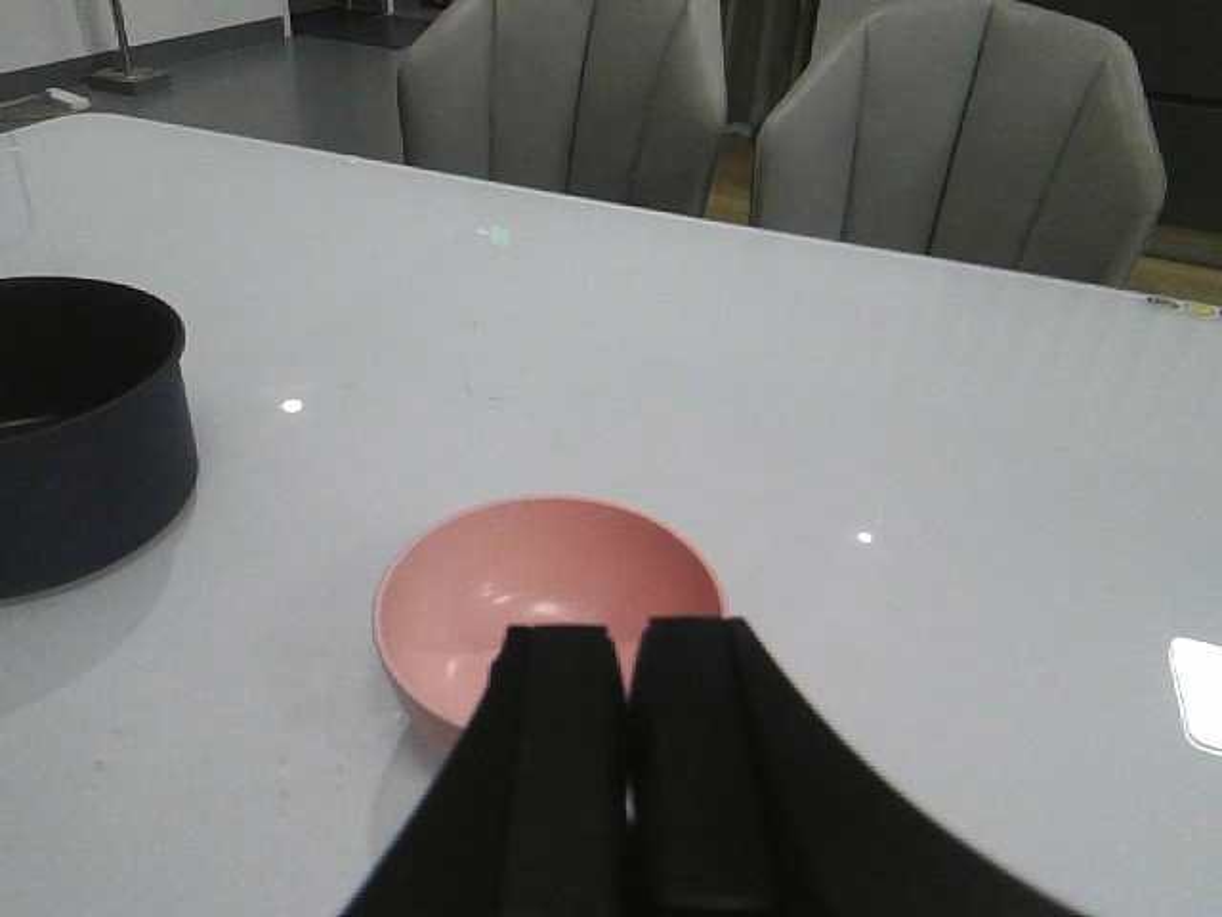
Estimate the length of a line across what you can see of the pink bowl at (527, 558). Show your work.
Real span ≈ 13.5 cm
Edge pixels: (378, 650), (693, 550)
Span in the image = √((693 - 378)² + (650 - 550)²) = 330 px
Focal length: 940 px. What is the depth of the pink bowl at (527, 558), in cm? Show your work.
Distance = focal length × real span / span in the image = 940 × 13.5 / 330 = 38.5 cm
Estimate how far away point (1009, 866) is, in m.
0.345
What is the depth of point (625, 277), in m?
0.781
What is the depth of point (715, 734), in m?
0.094
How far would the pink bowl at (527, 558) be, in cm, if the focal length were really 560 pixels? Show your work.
Distance = focal length × real span / span in the image = 560 × 13.5 / 330 = 22.9 cm
